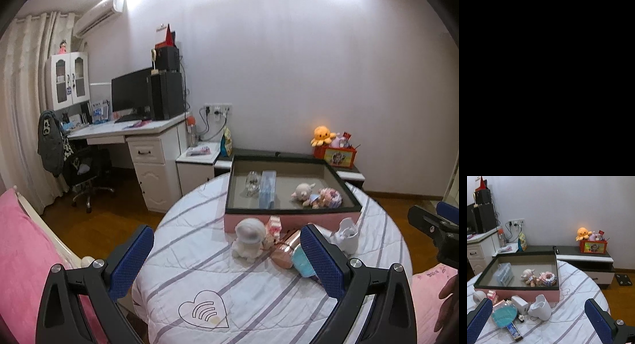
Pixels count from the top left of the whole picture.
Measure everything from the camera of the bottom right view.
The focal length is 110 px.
**Question:** Depth of the white cup @ (541,307) from the viewer?
**Answer:** 25.2 centimeters.

**Question:** In the real world, how wide is the white cup @ (541,307)?
**Answer:** 5.5 centimeters.

**Question:** Please report the distance between the lens and the low dark cabinet @ (584,257).
**Answer:** 115.1 centimeters.

**Question:** Out of the round striped table @ (558,339) and the plush pig @ (528,275), which one is the farther away?
**Answer:** The plush pig.

